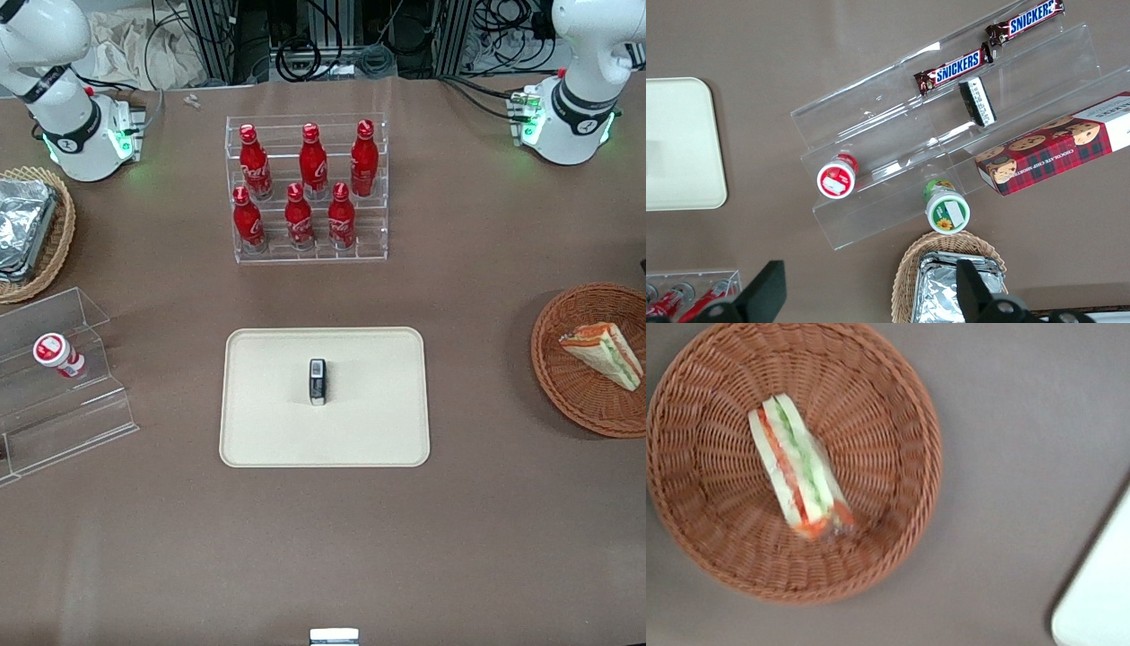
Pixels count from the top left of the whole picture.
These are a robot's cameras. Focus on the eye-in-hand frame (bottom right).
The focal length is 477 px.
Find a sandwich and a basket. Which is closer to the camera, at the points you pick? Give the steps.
Sandwich: pixel (796, 463), depth ≈ 43.0 cm
Basket: pixel (868, 404), depth ≈ 49.1 cm
Depths: 43.0 < 49.1
Answer: sandwich
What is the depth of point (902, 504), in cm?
49.8
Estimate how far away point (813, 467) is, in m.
0.43
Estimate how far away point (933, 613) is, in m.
0.56
